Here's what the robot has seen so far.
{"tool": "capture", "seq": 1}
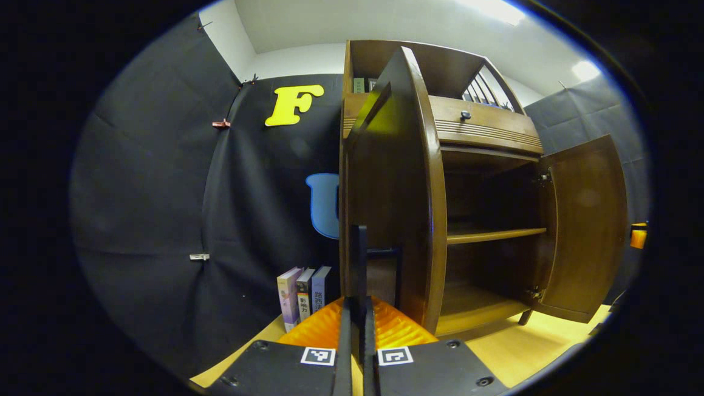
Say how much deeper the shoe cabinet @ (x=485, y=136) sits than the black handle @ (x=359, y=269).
26.9 cm
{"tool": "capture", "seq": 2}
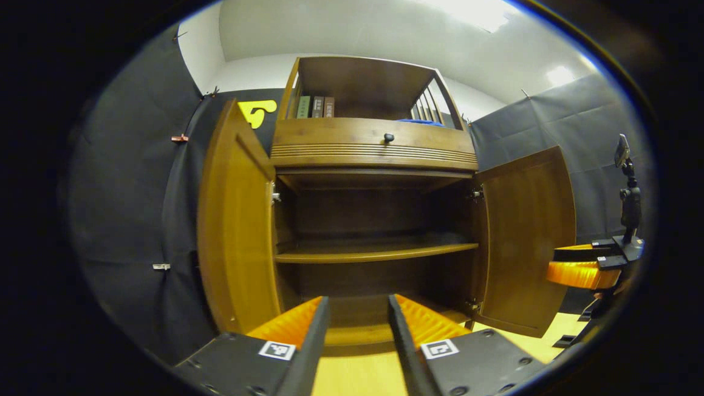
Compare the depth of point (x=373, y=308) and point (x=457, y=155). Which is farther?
Point (x=373, y=308)
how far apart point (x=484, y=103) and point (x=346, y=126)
228.2 cm
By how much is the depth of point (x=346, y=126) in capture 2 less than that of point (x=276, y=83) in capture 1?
48.0 cm
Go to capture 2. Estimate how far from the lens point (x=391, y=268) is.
71.4 cm
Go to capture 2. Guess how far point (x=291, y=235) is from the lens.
59.2 cm
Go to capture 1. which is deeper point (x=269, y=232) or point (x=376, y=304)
Point (x=269, y=232)
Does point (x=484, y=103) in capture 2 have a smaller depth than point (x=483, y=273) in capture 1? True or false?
False
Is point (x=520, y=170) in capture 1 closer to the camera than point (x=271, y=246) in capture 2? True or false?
False
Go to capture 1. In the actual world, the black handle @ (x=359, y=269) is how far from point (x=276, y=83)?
131.7 cm
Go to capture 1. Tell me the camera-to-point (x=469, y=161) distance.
47.3 cm
